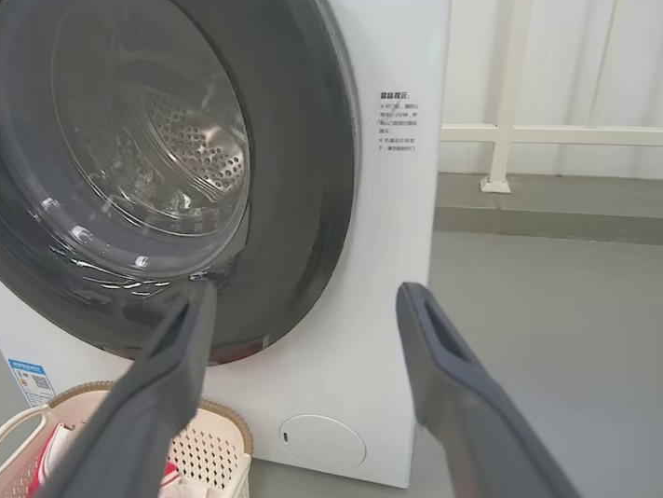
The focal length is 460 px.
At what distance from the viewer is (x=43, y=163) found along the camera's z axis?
0.464 meters

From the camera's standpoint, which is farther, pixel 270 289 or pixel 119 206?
pixel 119 206

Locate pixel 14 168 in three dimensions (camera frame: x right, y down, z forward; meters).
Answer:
(-0.336, -0.085, 0.448)

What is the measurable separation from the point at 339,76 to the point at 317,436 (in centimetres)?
41.9

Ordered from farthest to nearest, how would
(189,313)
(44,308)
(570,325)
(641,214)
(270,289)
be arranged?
(641,214)
(570,325)
(44,308)
(270,289)
(189,313)

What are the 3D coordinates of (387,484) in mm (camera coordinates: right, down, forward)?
(66, 281, 570)

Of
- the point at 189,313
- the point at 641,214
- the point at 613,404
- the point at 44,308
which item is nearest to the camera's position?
the point at 189,313

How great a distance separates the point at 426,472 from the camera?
0.612 meters

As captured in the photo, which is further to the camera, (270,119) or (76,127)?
(76,127)

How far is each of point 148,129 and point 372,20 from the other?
0.249m

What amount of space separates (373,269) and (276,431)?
0.267 meters

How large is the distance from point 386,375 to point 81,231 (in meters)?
0.368

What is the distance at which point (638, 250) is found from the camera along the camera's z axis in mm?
1085

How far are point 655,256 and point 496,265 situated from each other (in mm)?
347

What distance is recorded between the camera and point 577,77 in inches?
42.71

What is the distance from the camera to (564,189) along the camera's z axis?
1.217m

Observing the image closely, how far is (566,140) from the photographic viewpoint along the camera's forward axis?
111.8cm

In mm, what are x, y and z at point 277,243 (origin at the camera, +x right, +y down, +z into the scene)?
(-46, -4, 383)

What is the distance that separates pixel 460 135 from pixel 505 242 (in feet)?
0.917

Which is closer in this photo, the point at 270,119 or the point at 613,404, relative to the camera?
the point at 270,119

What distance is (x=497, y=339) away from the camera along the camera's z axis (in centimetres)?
83.7

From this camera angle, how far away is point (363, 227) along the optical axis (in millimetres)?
403

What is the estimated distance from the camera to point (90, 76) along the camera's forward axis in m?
0.417
